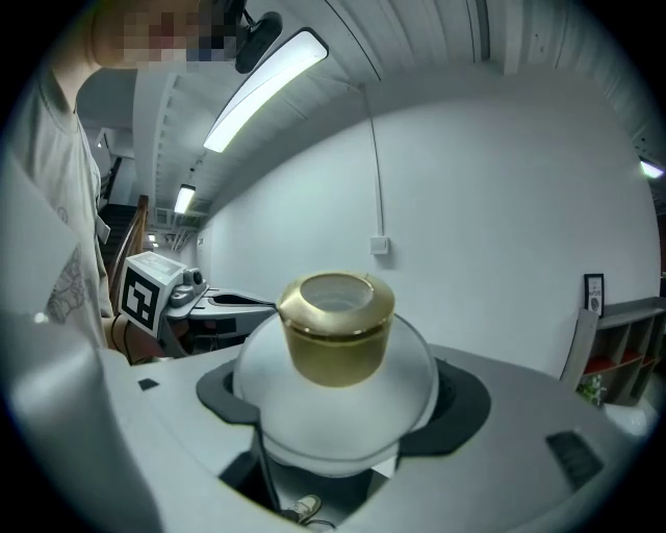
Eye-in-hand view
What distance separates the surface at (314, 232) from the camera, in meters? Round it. Close to 1.00 m.
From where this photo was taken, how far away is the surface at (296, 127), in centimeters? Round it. The depth is 115 cm.
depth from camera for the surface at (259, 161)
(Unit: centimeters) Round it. 148 cm.
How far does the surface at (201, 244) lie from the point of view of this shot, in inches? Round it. Depth: 110 in.
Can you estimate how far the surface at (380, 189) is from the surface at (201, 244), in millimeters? I'd say 3706 mm.
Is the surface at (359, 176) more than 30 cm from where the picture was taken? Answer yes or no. Yes.
